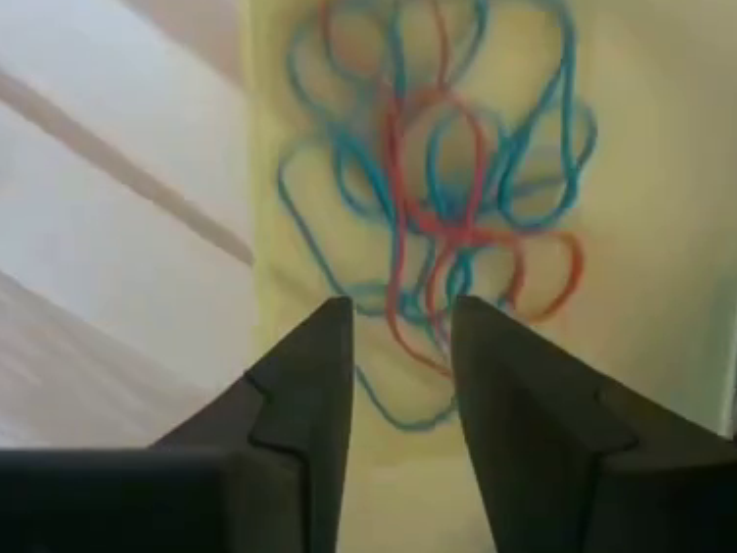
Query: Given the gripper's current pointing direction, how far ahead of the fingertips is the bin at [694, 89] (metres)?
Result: 0.129
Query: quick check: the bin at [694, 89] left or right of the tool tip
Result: right
